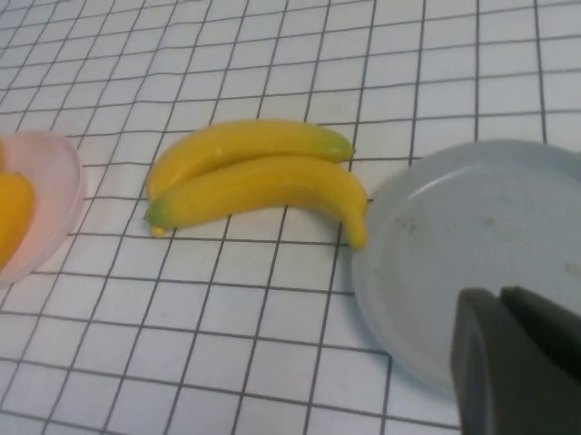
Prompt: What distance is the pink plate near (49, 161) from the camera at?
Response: roughly 56.6 cm

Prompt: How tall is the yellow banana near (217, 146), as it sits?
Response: roughly 4.1 cm

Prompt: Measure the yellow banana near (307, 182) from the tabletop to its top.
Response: roughly 3.9 cm

